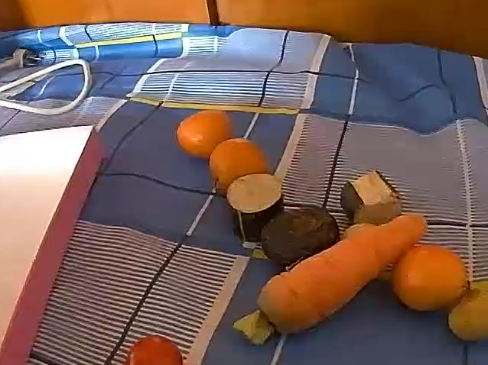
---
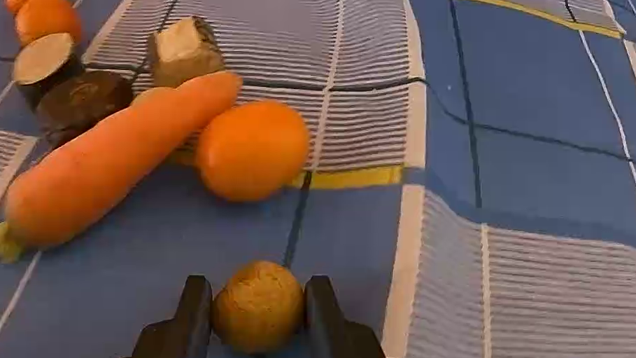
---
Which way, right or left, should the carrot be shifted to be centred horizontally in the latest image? right
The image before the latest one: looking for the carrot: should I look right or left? right
